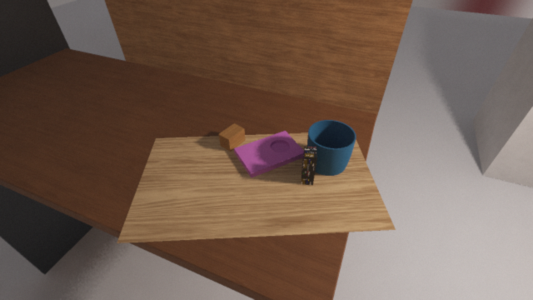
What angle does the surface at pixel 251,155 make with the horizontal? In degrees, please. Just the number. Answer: 0
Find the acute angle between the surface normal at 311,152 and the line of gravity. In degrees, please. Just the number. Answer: 0
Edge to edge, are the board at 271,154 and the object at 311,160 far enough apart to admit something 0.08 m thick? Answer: No
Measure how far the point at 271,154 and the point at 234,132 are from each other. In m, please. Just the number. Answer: 0.10
